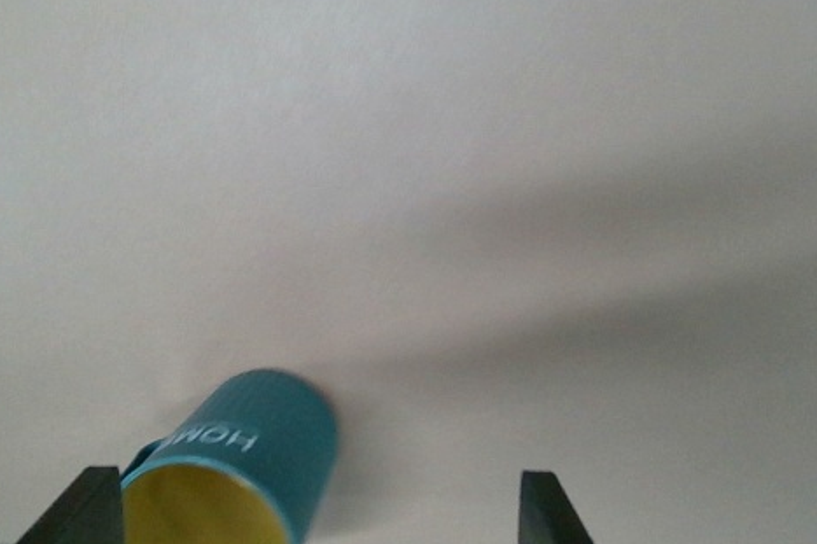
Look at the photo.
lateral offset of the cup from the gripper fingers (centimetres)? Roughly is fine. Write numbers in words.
Left by three centimetres.

